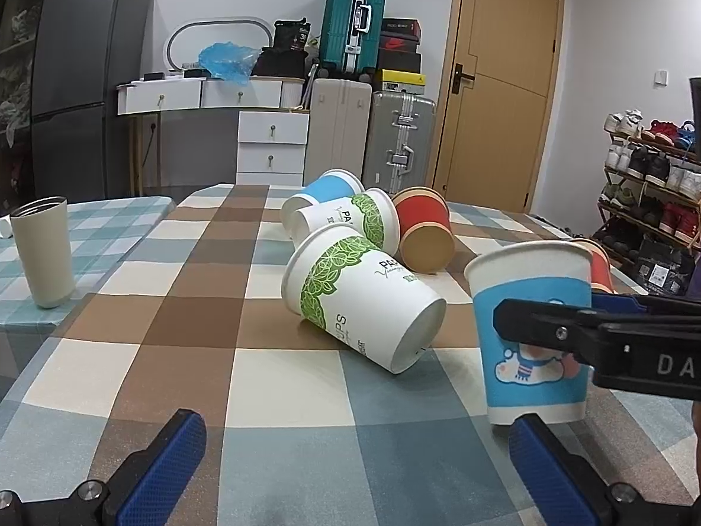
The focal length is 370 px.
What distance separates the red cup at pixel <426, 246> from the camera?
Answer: approx. 37.7 cm
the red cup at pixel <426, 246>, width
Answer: approx. 5.3 cm
